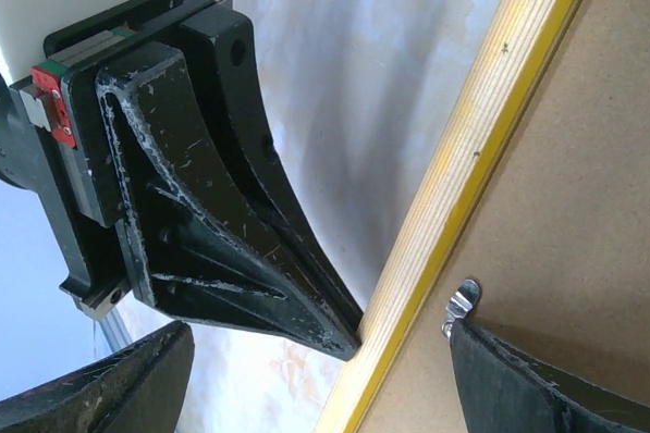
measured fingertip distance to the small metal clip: 5 cm
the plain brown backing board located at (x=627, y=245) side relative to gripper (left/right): right
